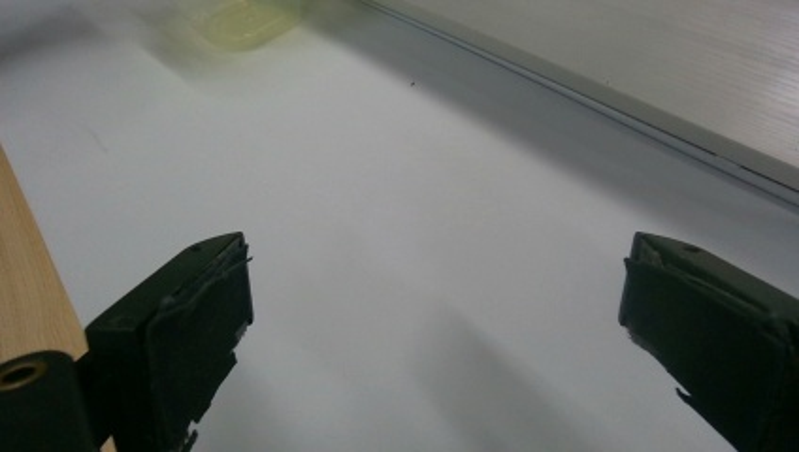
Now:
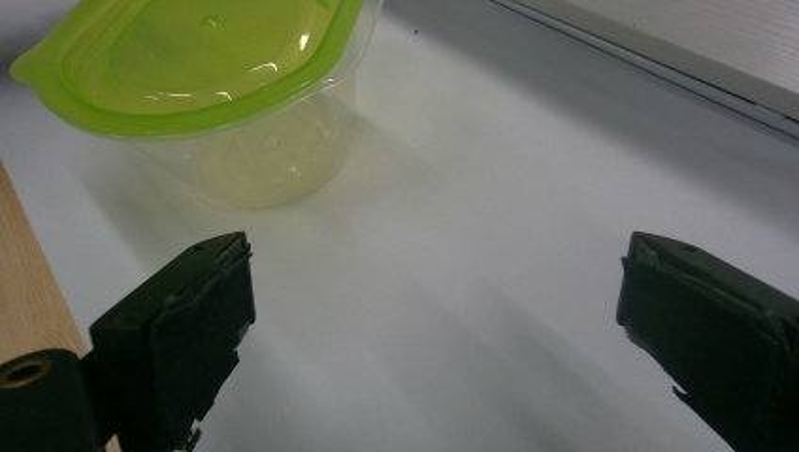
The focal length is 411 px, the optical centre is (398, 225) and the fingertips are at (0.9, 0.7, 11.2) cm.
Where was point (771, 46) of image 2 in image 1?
[730, 105]
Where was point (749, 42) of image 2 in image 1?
[710, 101]
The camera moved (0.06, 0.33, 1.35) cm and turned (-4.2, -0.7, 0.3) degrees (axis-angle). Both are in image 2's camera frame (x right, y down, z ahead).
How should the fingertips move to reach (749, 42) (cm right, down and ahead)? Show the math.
In image 1: (710, 101)
Lens distortion: small
Without the rotation = (710, 101) rotated by (4.2, 0.7, -0.3) degrees = (725, 64)
Disparity in x = 725 - 749 = -24 px
Pixels from centre = 725 - 398 = 327 px
Depth = (focal length * move right - pixels from centre * move ahead) / disparity = (411 * 0.06 - 327 * 1.35) / (-24) = (24.66 - 441.45) / (-24) = -416.79 / (-24) = 17.4 cm
Right of the camera ≈ 15.0 cm
Down from the camera ≈ -7.8 cm
Offset = (right, down, depth) - fingertips = (15.0, -7.8, 17.4) - (0.9, 0.7, 11.2) = (14.1, -8.5, 6.2) cm
Would the fingertips close on that exact spot? no
